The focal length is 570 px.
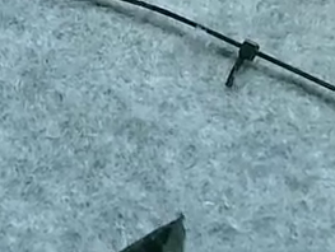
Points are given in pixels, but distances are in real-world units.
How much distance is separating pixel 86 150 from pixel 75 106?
1.4 cm

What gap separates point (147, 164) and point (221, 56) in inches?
1.49

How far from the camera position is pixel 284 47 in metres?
0.163

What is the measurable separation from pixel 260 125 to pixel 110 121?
0.144 feet

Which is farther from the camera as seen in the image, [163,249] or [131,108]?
[131,108]

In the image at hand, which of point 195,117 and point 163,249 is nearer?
point 163,249

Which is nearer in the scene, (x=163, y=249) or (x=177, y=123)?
(x=163, y=249)

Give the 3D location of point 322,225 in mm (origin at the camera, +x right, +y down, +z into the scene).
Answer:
(41, 26, 147)

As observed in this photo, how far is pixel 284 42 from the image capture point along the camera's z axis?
0.163 meters

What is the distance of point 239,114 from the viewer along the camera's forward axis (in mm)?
160

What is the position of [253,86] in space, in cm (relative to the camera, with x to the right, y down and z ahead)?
(2.4, -1.1, 16.2)

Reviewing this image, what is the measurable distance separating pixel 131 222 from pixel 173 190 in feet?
0.048

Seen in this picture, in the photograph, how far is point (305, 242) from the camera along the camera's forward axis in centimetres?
14.7

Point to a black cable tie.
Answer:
(246,50)

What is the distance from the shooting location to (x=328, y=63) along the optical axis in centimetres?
15.9

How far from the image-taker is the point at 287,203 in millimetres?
151

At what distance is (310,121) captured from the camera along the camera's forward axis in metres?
0.156

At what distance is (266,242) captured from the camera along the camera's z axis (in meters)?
0.149
